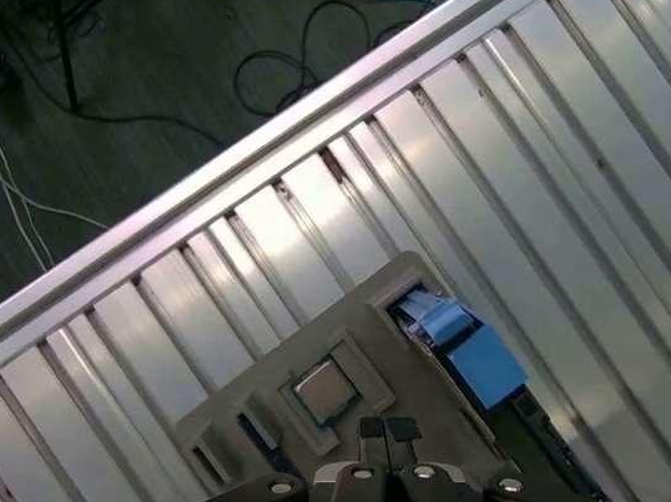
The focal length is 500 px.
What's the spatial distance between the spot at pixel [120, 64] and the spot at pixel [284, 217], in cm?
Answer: 106.8 cm
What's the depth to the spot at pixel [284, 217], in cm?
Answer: 35.2 cm
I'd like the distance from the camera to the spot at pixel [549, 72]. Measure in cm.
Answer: 35.1 cm
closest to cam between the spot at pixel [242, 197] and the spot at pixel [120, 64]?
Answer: the spot at pixel [242, 197]
